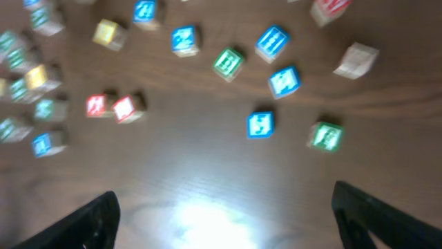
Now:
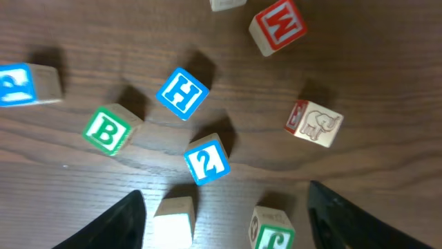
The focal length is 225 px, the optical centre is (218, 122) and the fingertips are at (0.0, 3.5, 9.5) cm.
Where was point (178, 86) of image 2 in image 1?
[270, 36]
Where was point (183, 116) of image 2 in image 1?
[269, 56]
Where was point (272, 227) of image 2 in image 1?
[326, 126]
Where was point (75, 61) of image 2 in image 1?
[209, 29]
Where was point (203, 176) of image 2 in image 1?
[279, 92]
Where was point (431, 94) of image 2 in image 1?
out of view
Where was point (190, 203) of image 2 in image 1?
[270, 114]
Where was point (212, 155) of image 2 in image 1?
[287, 79]
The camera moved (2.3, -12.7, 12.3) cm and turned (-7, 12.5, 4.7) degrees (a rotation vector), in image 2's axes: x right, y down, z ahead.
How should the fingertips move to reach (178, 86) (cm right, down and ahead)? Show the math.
Same point in image 1: (270, 36)
Lens distortion: small
Corrected for the turn = (270, 36) rotated by (7, -12.5, -4.7) degrees = (213, 3)
Disparity in y = 3 - 86 = -83 px
Pixels from centre = 3 - 122 = -119 px
Depth = (focal length * move down - pixels from centre * move ahead) / disparity = (225 * (-12.7) - (-119) * 12.3) / (-83) = (-2857.5 - (-1463.7)) / (-83) = -1393.8 / (-83) = 16.8 cm
Right of the camera = (x - centre x) * depth / focal length = (178 - 218) * 16.8 / 225 = -3.0 cm
Down from the camera = (y - centre y) * depth / focal length = (86 - 122) * 16.8 / 225 = -2.7 cm
Offset = (right, down, depth) - fingertips = (-3.0, -2.7, 16.8) - (0.0, 3.5, 9.5) = (-3.0, -6.2, 7.3) cm
Between the fingers? no
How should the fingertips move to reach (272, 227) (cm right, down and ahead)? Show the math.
Same point in image 1: (326, 126)
Lens distortion: small
Corrected for the turn = (326, 126) rotated by (7, -12.5, -4.7) degrees = (270, 93)
Disparity in y = 93 - 227 = -134 px
Pixels from centre = 93 - 122 = -29 px
Depth = (focal length * move down - pixels from centre * move ahead) / disparity = (225 * (-12.7) - (-29) * 12.3) / (-134) = (-2857.5 - (-356.7)) / (-134) = -2500.8 / (-134) = 18.7 cm
Right of the camera = (x - centre x) * depth / focal length = (272 - 218) * 18.7 / 225 = 4.5 cm
Down from the camera = (y - centre y) * depth / focal length = (227 - 122) * 18.7 / 225 = 8.7 cm
Offset = (right, down, depth) - fingertips = (4.5, 8.7, 18.7) - (0.0, 3.5, 9.5) = (4.5, 5.2, 9.2) cm
Between the fingers? no
